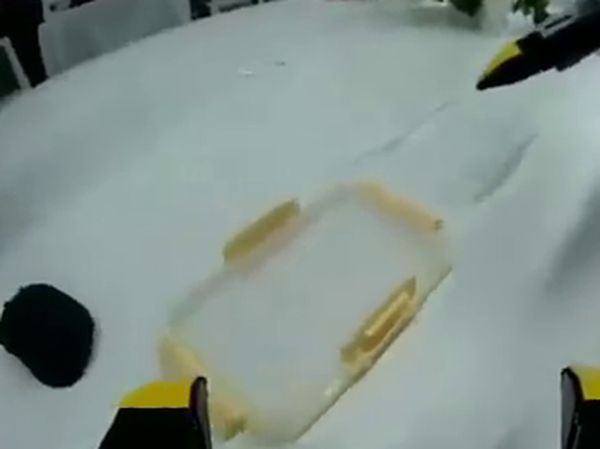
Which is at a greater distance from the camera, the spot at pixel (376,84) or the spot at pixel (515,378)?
the spot at pixel (376,84)
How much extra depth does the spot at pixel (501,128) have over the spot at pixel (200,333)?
about 0.141 meters
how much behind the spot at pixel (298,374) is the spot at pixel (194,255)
about 0.073 meters
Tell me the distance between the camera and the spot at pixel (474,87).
about 0.438 meters
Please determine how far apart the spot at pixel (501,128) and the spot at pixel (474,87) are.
about 0.119 meters
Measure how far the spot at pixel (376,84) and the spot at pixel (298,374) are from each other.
about 0.392 meters
